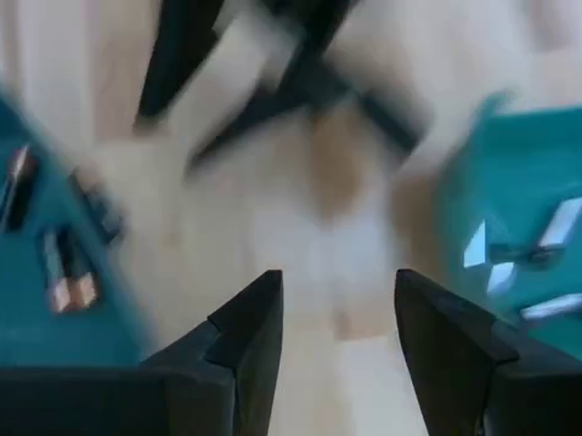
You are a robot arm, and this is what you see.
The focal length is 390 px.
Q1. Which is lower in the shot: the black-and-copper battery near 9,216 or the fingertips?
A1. In the shot, the fingertips appear lower than the black-and-copper battery near 9,216.

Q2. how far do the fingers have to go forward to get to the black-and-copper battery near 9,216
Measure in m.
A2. 0.129 m along the approach axis.

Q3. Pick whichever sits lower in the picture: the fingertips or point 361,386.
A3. In the picture, point 361,386 appears lower than the fingertips.

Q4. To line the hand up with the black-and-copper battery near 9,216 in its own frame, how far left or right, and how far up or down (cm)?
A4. It's 19.1 cm left and 2.6 cm down.

